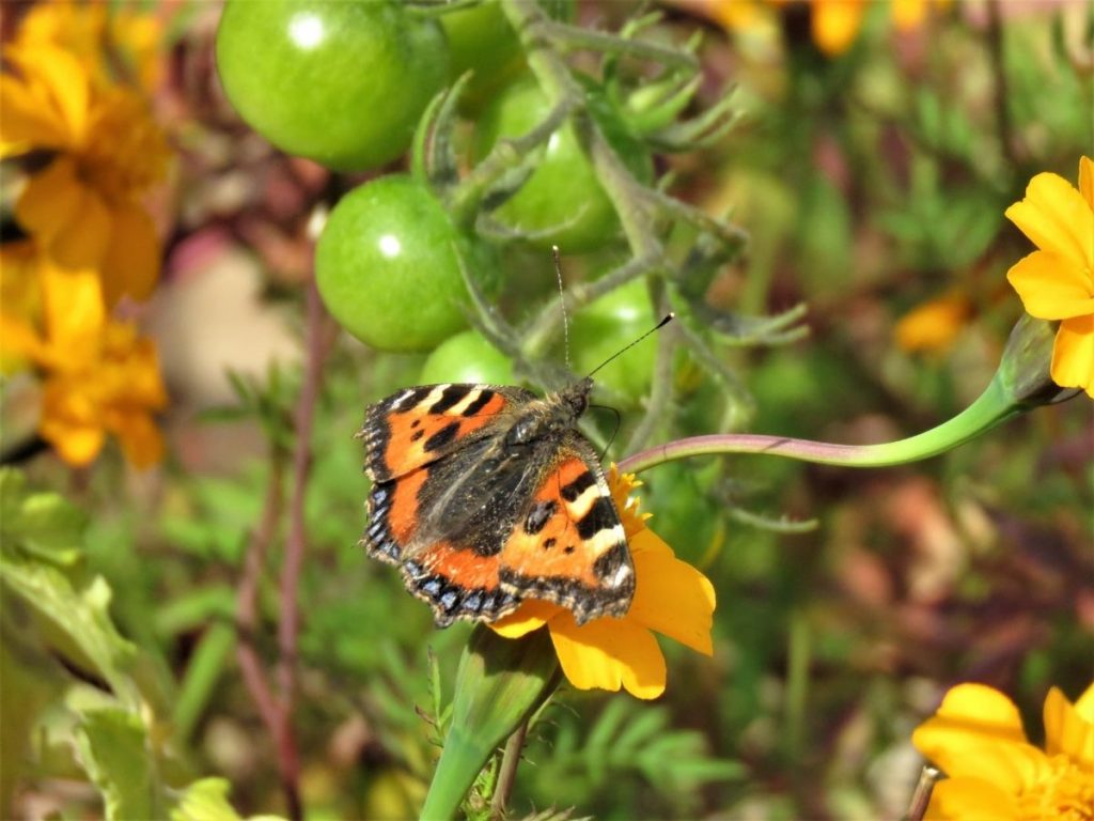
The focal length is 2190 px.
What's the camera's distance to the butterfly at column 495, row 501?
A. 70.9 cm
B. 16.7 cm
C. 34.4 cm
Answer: C
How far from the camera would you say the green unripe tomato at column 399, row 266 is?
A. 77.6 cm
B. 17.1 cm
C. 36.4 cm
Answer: C
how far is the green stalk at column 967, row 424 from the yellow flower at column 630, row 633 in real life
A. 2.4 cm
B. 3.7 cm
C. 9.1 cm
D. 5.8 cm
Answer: D
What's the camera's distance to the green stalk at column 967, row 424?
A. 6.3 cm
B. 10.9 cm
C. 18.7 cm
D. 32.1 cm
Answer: D
